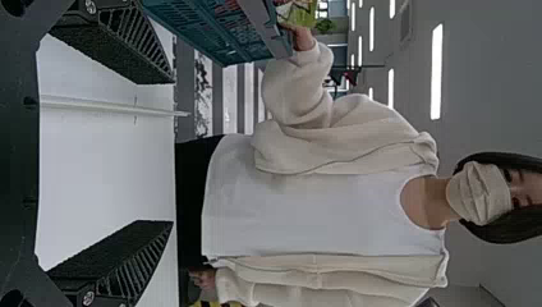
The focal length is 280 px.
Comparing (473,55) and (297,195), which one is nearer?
(297,195)

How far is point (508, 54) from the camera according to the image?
2395mm

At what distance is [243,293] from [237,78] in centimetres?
331.2

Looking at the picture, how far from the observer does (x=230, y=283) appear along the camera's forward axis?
73.5 cm

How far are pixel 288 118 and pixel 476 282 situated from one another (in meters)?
3.262

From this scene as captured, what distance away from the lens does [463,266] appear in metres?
3.043

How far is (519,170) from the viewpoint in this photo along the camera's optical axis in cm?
60.0

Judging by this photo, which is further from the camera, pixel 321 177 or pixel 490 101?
pixel 490 101

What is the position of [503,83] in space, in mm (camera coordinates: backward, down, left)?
(-2448, -611, -2067)

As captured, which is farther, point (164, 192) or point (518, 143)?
point (518, 143)

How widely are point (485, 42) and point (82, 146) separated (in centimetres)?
349.5

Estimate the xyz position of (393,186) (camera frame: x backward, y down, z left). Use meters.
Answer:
(-0.676, 0.083, -0.298)

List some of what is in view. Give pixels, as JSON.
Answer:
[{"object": "crate", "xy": [217, 30]}]

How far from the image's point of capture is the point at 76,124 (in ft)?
1.272

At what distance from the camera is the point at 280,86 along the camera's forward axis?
0.668m

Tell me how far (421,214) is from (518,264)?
2390 millimetres

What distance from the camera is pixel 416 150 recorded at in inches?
27.08

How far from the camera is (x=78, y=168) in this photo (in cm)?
39.3
